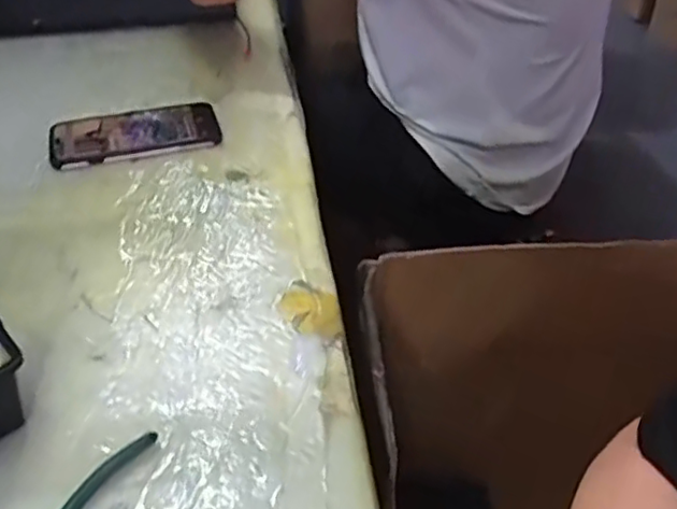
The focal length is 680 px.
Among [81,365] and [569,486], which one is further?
[569,486]

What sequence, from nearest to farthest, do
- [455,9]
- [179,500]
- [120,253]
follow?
[179,500] → [120,253] → [455,9]

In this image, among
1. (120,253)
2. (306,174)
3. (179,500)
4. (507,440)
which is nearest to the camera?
(179,500)

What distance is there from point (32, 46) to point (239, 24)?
10.17 inches

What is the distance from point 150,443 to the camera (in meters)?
0.409

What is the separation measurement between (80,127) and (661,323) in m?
0.701

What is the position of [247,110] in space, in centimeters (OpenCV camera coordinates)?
(-9.6, -15.3, 72.5)

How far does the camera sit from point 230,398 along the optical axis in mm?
435

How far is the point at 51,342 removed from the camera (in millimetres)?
477

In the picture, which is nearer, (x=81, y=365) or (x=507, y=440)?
(x=81, y=365)

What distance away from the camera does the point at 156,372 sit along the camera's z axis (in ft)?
1.494

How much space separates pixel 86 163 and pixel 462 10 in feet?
1.492

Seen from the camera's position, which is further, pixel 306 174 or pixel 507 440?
pixel 507 440

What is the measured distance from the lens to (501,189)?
0.919m

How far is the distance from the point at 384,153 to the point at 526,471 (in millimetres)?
476

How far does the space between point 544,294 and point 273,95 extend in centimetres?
39.6

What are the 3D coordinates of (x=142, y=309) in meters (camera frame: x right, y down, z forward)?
(-0.145, 0.040, 0.501)

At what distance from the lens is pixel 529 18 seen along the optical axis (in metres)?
0.793

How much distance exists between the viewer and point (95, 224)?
1.898 feet

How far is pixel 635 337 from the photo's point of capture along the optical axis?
2.770 feet

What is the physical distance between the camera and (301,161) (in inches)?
26.12

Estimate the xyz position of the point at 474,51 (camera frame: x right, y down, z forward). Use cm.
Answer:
(16.6, -24.8, 83.8)

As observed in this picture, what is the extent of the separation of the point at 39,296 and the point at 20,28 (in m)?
0.495
